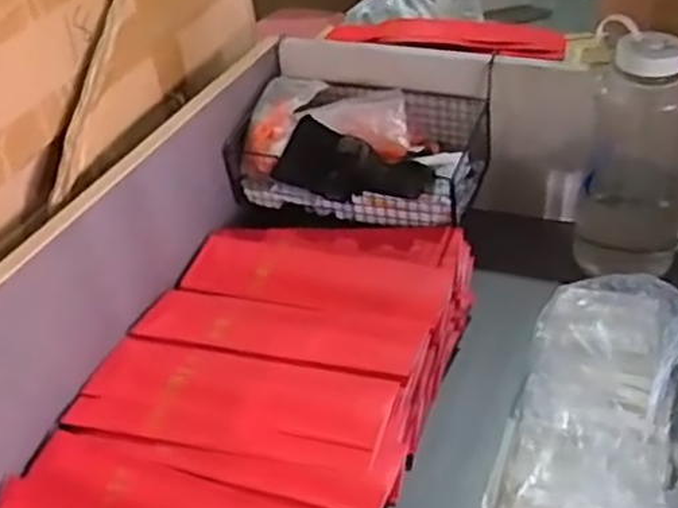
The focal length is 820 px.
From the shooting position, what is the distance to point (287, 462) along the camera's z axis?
0.67 meters

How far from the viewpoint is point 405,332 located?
77.3 centimetres

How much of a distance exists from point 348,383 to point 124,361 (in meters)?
0.22

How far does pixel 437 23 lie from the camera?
1.05 m

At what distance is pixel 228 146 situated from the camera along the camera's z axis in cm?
92.9

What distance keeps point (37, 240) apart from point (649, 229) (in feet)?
2.08

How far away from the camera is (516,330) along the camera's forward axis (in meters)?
0.85

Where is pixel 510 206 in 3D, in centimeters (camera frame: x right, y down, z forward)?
(21.2, -5.9, 100.9)

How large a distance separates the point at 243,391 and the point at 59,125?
29.0cm

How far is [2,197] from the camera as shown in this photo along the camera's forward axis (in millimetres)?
720

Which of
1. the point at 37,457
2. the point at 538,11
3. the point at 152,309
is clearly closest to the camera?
the point at 37,457

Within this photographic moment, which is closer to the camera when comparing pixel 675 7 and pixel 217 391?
pixel 217 391

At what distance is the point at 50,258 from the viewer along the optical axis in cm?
68.9

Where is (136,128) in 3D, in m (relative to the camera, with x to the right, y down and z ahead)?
(-0.208, -0.130, 0.865)

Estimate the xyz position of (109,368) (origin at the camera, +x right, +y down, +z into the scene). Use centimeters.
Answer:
(-21.2, 10.6, 77.9)

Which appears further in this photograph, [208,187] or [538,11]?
[538,11]

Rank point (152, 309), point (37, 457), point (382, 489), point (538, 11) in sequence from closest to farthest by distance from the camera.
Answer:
point (382, 489) < point (37, 457) < point (152, 309) < point (538, 11)

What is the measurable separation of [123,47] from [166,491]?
43.1 cm

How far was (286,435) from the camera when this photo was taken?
0.69 metres

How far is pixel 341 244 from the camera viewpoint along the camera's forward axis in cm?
87.7

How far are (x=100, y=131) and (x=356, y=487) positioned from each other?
1.376 ft

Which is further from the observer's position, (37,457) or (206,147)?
(206,147)

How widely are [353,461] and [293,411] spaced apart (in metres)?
0.08
